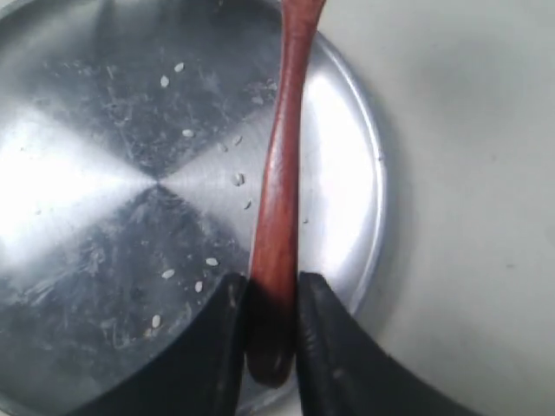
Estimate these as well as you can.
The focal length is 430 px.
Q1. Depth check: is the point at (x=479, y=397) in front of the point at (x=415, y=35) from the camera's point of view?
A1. Yes.

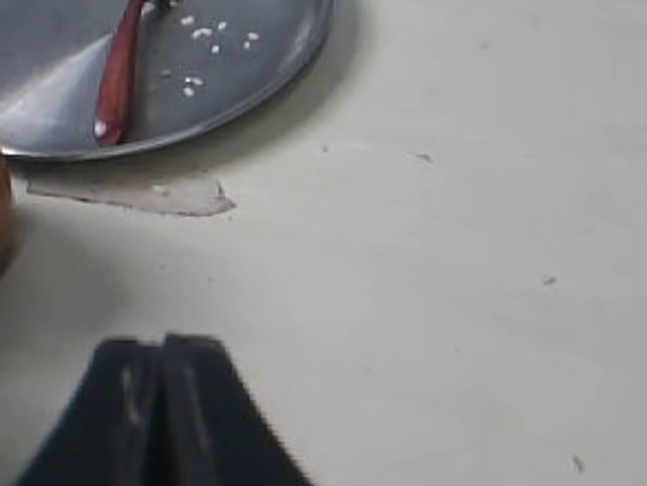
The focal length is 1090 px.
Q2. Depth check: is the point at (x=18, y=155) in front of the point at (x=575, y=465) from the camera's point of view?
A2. No.

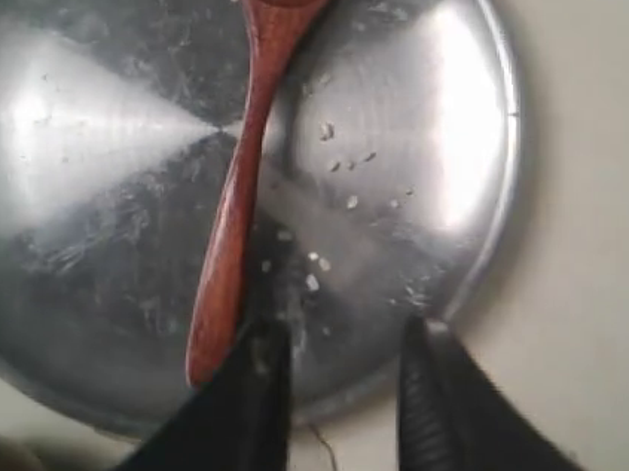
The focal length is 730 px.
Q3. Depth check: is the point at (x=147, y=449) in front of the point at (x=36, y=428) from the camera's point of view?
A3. Yes.

